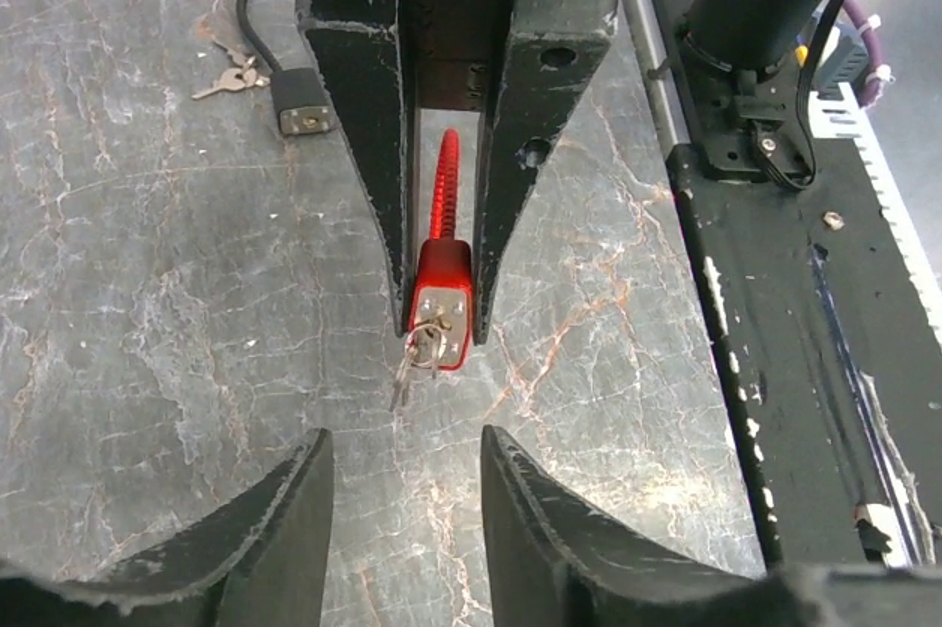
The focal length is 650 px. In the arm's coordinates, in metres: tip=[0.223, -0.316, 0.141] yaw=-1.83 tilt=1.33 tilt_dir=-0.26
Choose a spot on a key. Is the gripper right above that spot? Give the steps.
Key: at (228, 83)
Spot straight below the gripper: (399, 545)
Gap right in the picture ≈ -0.098 m
Gap up in the picture ≈ 0.252 m
Picture right, in the arm's axes = (cos(yaw), sin(yaw)) = (cos(-1.83), sin(-1.83)) = (-0.256, -0.967)
Picture up, in the arm's axes = (-sin(yaw), cos(yaw)) = (0.967, -0.256)
Move = gap right × picture right + gap up × picture up = -0.098 × (-0.256, -0.967) + 0.252 × (0.967, -0.256) = (0.269, 0.030) m
Goal = tip + move = (0.223, -0.316) + (0.269, 0.030) = (0.492, -0.286) m
Distance to move = √(0.269² + 0.030²) = 0.271 m
Lined up (within 0.02 m)? 0.271 ≥ 0.02, so no
